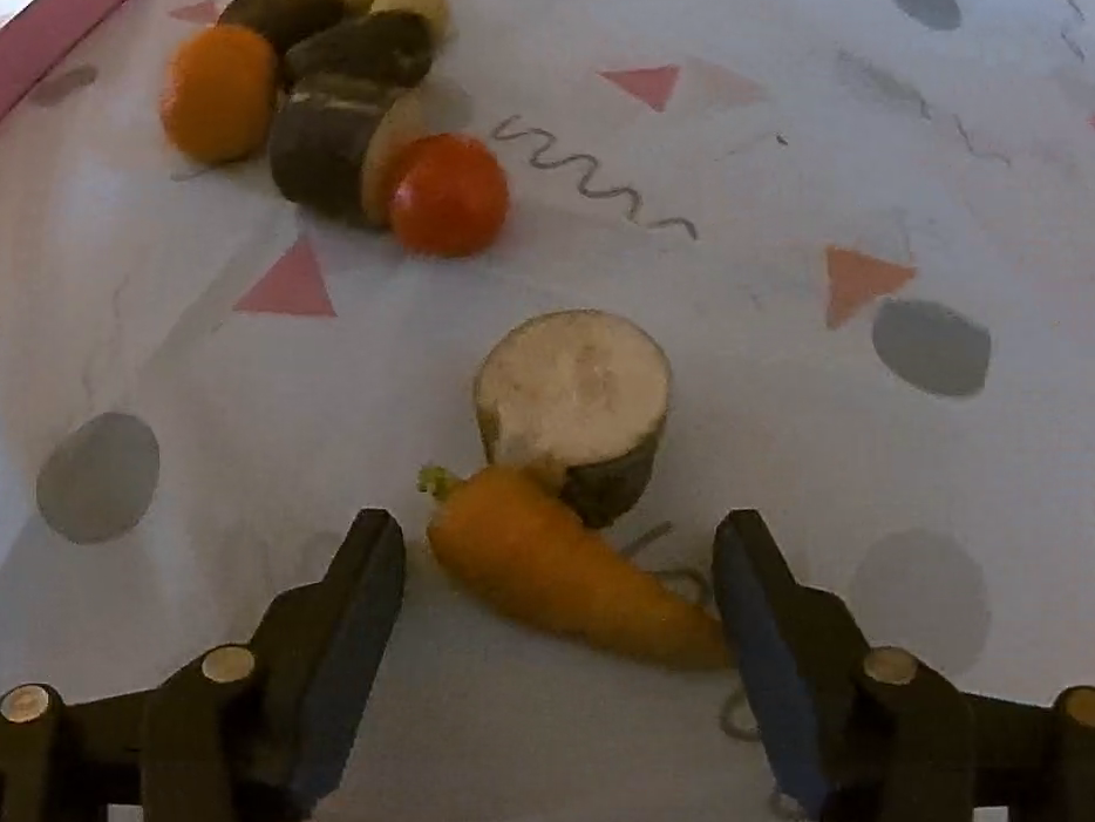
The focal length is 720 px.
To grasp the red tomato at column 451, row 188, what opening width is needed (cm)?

2.6 centimeters

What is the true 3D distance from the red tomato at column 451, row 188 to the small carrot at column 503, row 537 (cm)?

8.0 centimeters

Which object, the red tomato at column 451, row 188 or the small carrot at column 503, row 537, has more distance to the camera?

the red tomato

